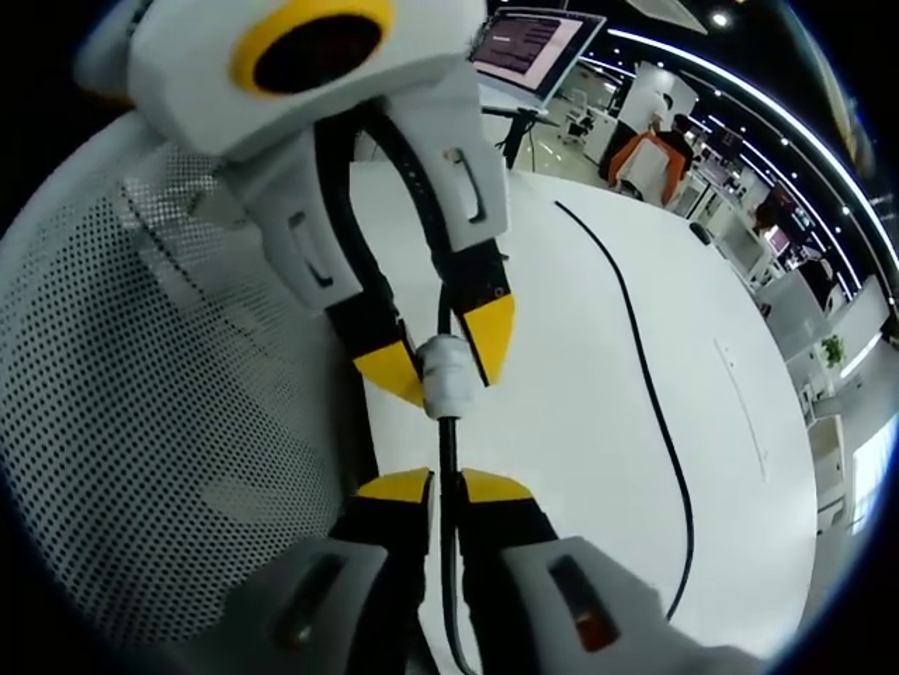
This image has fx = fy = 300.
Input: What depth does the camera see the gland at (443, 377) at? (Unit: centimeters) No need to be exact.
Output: 11cm
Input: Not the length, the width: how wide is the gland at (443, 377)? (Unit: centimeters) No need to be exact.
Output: 2cm
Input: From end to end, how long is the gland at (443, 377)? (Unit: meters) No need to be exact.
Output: 0.03m
